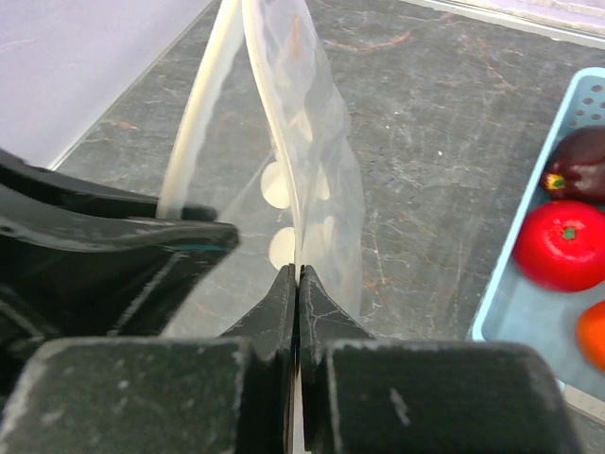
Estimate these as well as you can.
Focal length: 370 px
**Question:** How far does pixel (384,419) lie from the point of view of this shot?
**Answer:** 1.2 in or so.

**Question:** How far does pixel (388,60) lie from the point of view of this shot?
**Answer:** 19.8 in or so.

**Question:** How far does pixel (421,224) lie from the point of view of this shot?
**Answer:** 15.6 in or so.

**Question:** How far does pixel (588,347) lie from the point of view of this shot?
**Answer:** 11.4 in or so.

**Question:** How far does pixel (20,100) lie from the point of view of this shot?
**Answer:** 21.1 in or so.

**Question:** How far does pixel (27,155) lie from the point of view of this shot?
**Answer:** 22.6 in or so.

